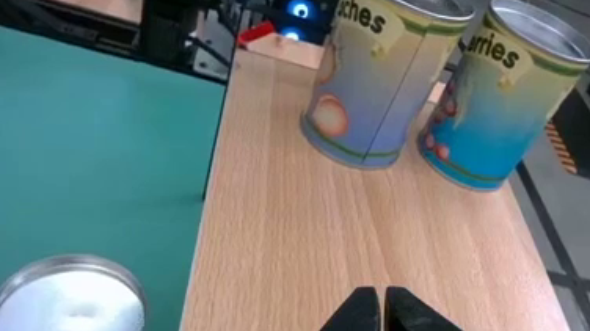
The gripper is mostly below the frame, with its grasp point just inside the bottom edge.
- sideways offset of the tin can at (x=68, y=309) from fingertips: 14.2 cm to the left
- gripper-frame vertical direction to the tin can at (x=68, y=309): down
